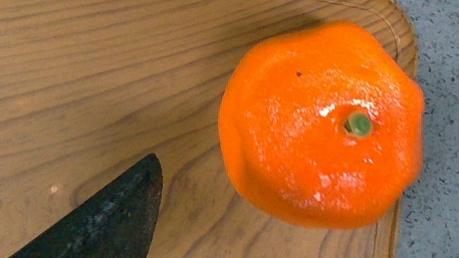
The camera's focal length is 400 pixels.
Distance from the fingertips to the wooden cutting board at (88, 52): 12.0 centimeters.
